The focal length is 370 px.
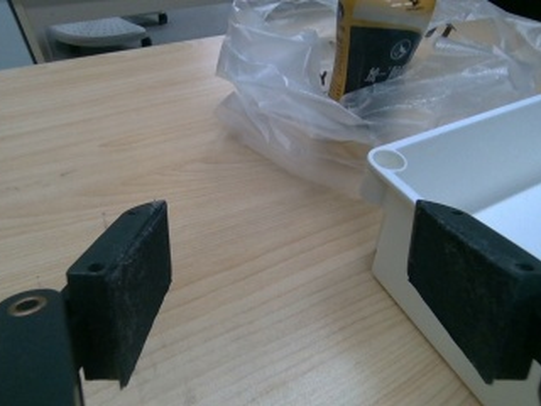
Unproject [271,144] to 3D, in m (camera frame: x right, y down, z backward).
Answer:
(0.000, -0.041, -0.260)

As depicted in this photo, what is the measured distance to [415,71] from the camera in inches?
8.68

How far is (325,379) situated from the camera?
182mm

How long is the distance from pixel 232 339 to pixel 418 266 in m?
0.124

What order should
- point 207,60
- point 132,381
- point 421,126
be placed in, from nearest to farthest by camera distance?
point 132,381
point 421,126
point 207,60

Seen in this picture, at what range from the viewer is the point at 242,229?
24.8cm

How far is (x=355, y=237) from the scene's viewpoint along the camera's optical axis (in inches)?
9.80

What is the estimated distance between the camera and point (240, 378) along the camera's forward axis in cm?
17.9

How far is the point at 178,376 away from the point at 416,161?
167 mm

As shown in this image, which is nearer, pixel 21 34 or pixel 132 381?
pixel 132 381

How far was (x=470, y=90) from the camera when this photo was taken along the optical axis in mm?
211

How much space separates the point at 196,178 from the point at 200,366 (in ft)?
0.469

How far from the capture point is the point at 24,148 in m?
0.293

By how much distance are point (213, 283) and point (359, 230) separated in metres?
0.105

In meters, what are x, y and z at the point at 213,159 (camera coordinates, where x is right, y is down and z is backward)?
(-0.047, -0.035, -0.297)

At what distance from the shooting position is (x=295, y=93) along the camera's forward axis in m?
0.210

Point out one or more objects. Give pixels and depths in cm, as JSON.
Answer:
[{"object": "bag", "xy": [291, 93], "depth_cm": 21.2}, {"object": "bottle", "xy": [376, 43], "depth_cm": 22.8}]

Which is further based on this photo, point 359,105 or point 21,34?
point 21,34
